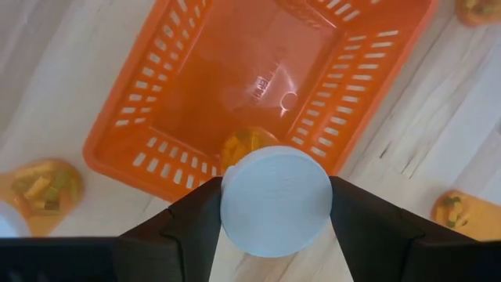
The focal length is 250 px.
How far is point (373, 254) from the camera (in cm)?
7.2
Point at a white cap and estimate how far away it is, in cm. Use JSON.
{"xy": [275, 199], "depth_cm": 9.4}
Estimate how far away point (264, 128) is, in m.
0.178
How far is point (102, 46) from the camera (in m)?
0.151
